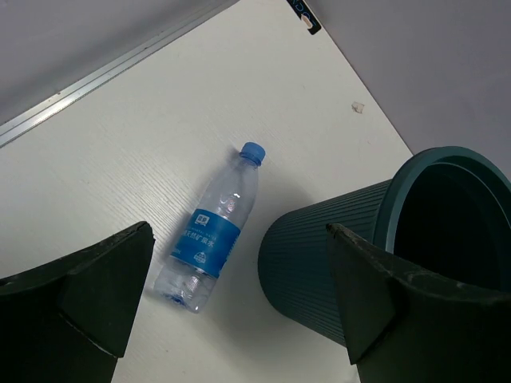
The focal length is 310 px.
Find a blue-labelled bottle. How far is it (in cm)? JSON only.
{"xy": [190, 271], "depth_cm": 34.5}
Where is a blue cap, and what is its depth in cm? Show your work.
Position in the image: (252, 151)
Edge pixels: (243, 147), (263, 157)
Span in the image = sqrt((263 - 243)^2 + (157 - 147)^2) = 22 px
Physical span ≈ 3.1 cm
Distance = focal length * physical span / span in the image = 310 * 3.1 / 22 = 43.7 cm
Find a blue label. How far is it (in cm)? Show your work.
Position in the image: (208, 238)
Edge pixels: (194, 266), (220, 216)
Span in the image = sqrt((220 - 194)^2 + (266 - 216)^2) = 56 px
Physical span ≈ 6.2 cm
Distance = focal length * physical span / span in the image = 310 * 6.2 / 56 = 34.3 cm
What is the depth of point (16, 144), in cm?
33.9
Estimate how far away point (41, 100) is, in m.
0.37
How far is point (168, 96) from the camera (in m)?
0.42
